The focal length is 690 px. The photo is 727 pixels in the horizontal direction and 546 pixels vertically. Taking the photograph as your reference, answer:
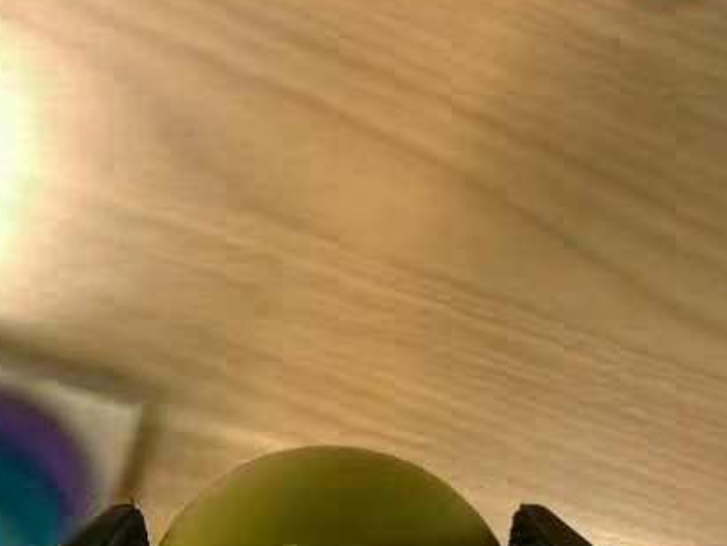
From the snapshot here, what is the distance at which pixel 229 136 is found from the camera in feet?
0.72

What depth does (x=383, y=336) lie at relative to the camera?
0.801ft

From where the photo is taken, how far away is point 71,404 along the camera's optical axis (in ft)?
0.71

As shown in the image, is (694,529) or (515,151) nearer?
(515,151)

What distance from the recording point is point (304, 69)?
21.6 centimetres

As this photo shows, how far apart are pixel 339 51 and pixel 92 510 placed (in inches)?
6.63

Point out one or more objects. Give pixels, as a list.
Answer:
- yellow ring (318, 492)
- purple ring (50, 439)

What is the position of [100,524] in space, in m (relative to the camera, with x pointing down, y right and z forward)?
(0.032, -0.033, 0.083)

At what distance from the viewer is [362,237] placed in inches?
9.18

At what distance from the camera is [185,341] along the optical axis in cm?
23.5

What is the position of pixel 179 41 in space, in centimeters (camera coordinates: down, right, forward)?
(-7.1, -5.7, 20.9)

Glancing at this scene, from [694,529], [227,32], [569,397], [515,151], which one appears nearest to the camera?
[227,32]

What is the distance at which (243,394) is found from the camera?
244mm

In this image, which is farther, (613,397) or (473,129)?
(613,397)

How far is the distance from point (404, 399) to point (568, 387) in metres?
0.06

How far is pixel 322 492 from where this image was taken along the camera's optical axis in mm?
81

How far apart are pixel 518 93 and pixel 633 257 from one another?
0.07 meters
